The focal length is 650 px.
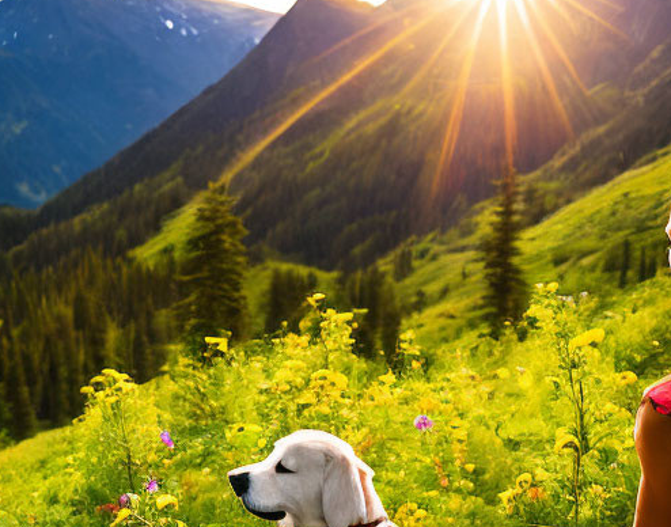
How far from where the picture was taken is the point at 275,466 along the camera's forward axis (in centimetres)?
337

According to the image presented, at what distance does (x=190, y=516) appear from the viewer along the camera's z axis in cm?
562

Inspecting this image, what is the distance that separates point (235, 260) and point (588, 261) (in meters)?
34.3

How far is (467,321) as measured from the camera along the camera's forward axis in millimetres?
46696

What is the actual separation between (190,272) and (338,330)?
14821 millimetres

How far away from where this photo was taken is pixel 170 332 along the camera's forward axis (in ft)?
216

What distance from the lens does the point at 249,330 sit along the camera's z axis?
77.7 feet

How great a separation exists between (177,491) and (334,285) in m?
65.1

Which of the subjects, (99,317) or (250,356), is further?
(99,317)

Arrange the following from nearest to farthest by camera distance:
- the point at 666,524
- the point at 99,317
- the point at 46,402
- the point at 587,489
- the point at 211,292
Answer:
the point at 666,524 → the point at 587,489 → the point at 211,292 → the point at 46,402 → the point at 99,317

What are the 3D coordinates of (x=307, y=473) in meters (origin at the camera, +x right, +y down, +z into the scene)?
(-0.15, 1.11, 3.29)

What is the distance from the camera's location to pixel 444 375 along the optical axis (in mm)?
9849

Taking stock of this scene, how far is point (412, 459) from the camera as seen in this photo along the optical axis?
590cm

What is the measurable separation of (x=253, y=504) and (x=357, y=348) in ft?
75.7

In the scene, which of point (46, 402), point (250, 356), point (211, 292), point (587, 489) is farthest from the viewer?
point (46, 402)

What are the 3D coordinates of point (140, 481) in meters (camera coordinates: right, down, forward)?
(-1.86, 2.09, 5.82)

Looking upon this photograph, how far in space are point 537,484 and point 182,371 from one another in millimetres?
6276

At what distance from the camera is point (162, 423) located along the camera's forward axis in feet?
27.7

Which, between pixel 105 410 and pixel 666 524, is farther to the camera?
pixel 105 410

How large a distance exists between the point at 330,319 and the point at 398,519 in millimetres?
3759

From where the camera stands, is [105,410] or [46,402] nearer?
[105,410]

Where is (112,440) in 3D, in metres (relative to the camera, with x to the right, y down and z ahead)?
(-2.19, 1.73, 5.96)

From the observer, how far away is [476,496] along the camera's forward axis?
538 cm
